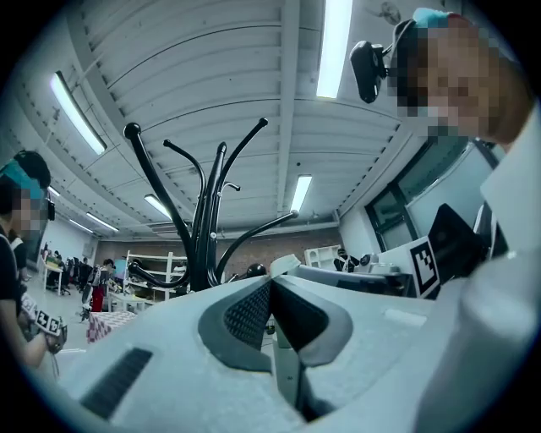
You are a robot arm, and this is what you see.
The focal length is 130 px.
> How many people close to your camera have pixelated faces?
Two people close to the camera have pixelated faces.
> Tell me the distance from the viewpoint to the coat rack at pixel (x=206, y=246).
about 20 centimeters
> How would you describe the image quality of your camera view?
Wide fisheye view with dark corners and slightly soft focus.
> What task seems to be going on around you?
People wearing head-mounted gear seem to be using or testing hand-held grippers in a workshop-like room.
